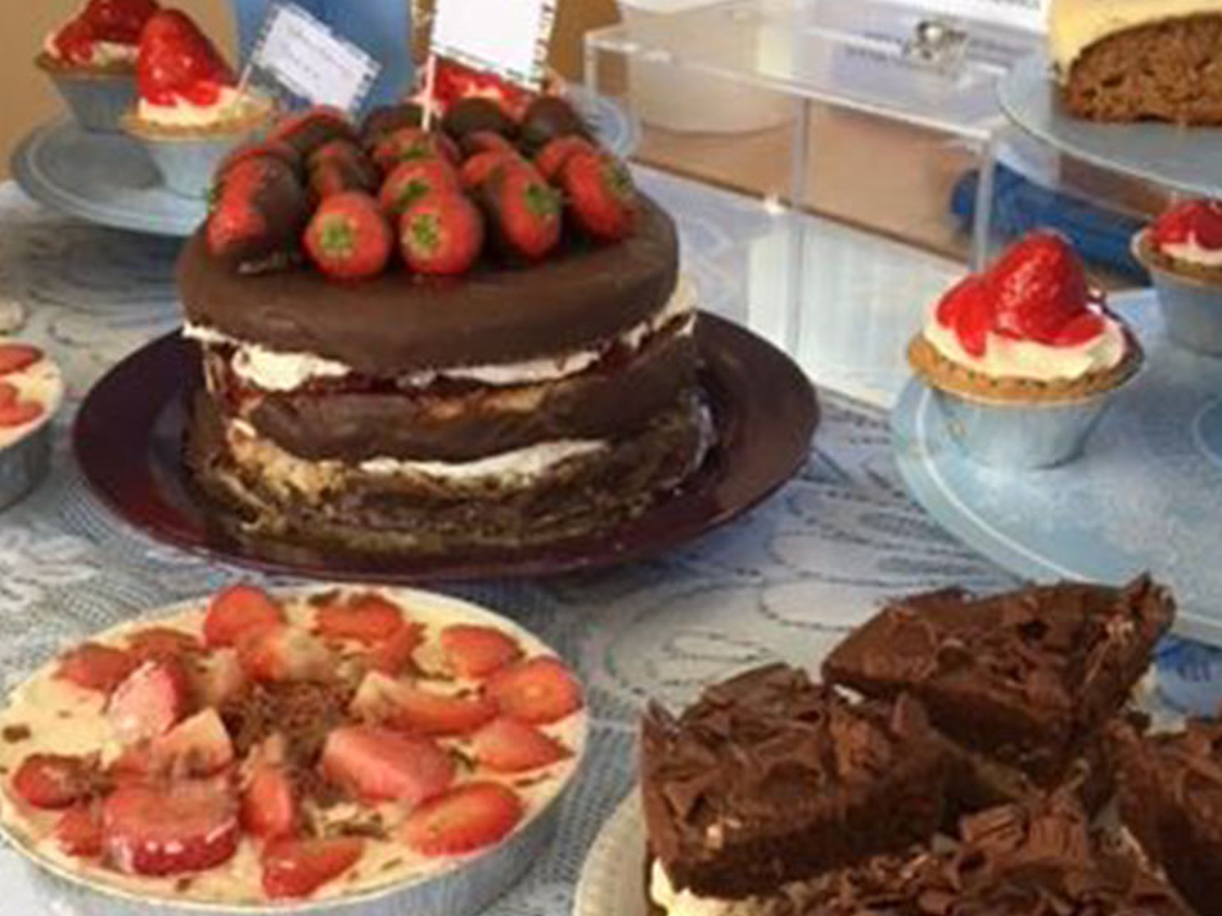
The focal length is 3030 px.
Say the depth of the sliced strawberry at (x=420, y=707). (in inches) ~38.4 inches
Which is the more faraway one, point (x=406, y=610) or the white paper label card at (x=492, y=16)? The white paper label card at (x=492, y=16)
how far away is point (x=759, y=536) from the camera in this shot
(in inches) ~46.6 inches
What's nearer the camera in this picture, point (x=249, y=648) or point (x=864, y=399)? Point (x=249, y=648)
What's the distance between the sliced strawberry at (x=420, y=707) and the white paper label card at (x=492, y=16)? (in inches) ~13.3 inches
